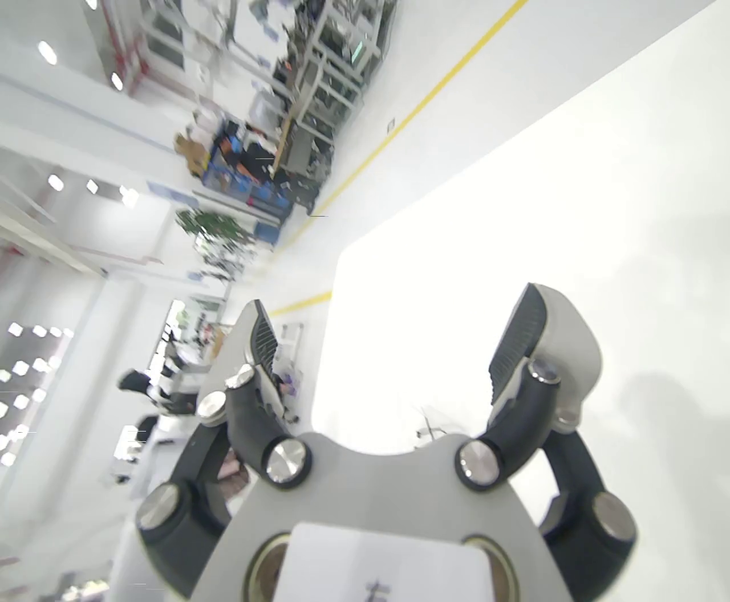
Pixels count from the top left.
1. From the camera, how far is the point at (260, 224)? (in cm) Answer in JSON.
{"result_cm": 549}
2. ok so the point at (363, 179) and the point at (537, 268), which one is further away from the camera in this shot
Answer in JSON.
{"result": "point at (363, 179)"}
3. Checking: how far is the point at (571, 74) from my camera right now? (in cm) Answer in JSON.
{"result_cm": 116}
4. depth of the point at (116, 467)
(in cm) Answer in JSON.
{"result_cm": 451}
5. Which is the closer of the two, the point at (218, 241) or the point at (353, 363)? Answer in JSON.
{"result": "point at (353, 363)"}
